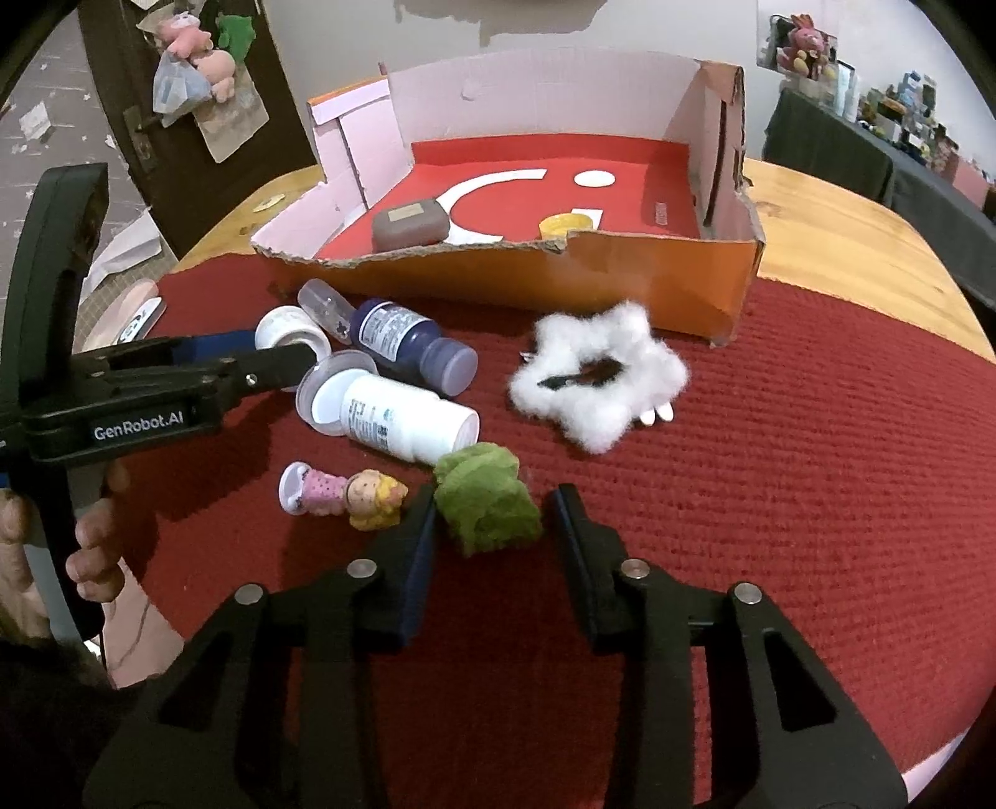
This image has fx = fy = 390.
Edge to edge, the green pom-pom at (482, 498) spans 2.5cm.
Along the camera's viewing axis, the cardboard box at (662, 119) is 22.3cm out.
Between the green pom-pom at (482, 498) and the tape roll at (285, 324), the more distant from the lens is the tape roll.
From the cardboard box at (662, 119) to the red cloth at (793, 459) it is 26.7cm.
